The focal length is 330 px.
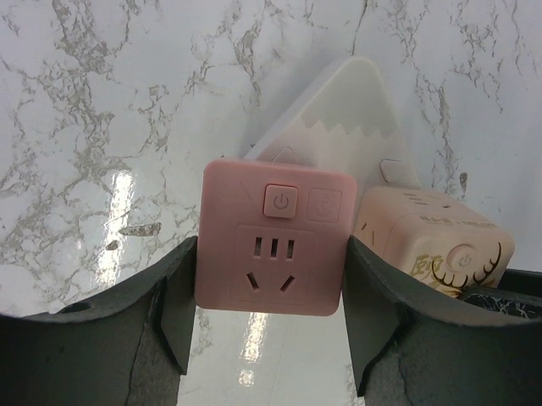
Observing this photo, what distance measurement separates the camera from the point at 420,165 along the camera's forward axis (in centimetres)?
24.8

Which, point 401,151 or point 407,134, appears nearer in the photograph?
point 401,151

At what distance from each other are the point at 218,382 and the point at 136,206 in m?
0.139

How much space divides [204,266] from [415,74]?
0.209 m

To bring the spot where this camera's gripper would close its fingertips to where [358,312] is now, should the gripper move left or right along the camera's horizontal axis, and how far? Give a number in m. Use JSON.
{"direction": "right", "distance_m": 0.030}

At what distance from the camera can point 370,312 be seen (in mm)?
99

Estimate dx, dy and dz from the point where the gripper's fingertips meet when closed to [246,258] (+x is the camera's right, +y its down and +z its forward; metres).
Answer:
(-0.010, 0.002, -0.022)

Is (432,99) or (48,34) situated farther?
(432,99)

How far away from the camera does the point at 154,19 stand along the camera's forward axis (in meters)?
0.206

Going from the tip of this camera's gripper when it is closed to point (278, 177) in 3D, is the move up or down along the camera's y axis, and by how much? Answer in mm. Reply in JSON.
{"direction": "up", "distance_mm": 29}

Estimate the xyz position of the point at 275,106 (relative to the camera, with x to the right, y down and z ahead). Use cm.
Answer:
(0.0, -6.6, 22.5)

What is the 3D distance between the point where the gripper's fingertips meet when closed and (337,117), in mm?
85

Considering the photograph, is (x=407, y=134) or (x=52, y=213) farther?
(x=407, y=134)

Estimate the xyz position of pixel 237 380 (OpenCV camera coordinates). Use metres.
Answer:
(-0.028, 0.129, 0.240)

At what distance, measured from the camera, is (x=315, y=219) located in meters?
0.128

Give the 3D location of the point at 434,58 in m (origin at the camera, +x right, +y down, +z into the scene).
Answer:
(0.117, -0.107, 0.241)

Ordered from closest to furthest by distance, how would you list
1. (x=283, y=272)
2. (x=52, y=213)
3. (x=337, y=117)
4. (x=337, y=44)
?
(x=283, y=272), (x=337, y=117), (x=52, y=213), (x=337, y=44)

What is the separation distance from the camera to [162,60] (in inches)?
8.24

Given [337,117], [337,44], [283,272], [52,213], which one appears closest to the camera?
[283,272]

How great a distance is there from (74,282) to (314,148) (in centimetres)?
17.6

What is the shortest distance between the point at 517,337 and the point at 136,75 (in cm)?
22.6

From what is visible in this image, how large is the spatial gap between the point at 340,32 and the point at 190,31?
3.94 inches

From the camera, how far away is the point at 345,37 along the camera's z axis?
8.99 inches

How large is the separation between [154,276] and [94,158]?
0.145 m

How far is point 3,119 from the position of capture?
0.648ft

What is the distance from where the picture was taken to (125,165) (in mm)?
212

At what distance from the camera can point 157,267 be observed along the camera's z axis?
0.105 meters
